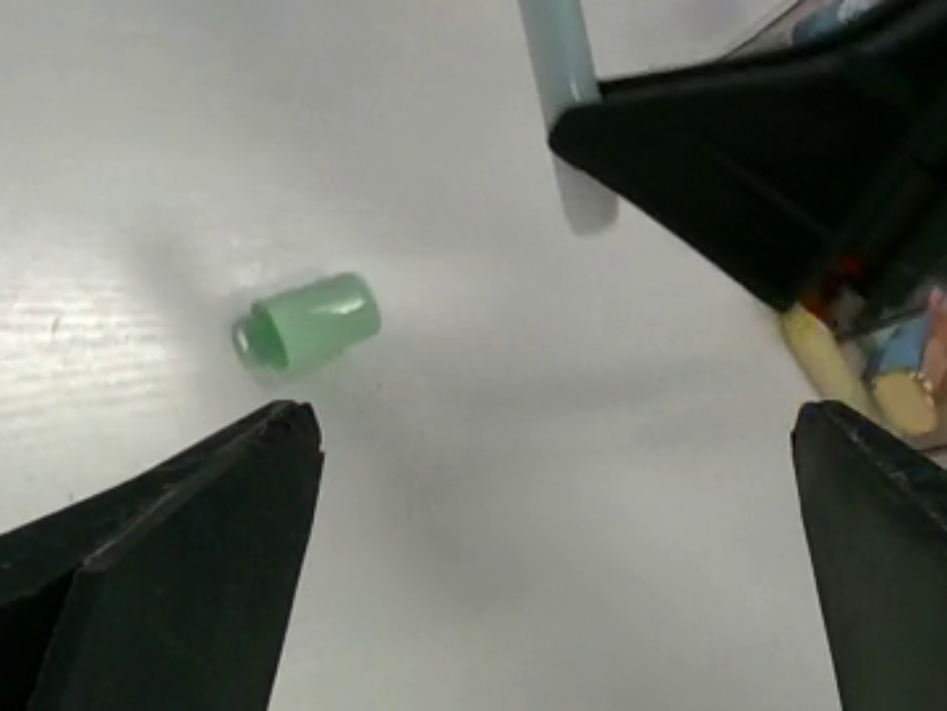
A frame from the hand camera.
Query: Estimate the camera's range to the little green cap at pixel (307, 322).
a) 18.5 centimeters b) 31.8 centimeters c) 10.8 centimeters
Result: b
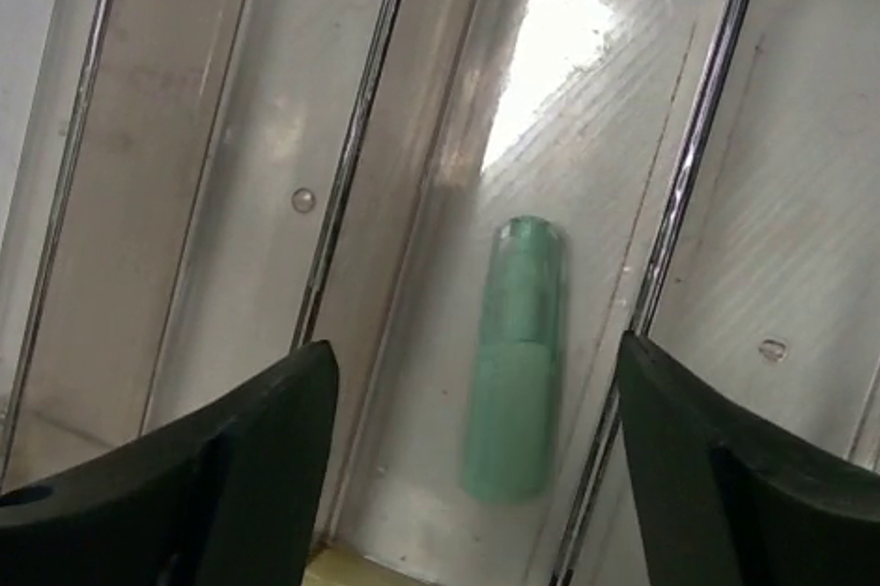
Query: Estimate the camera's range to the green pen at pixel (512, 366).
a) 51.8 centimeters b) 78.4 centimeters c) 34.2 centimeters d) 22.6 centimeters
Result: d
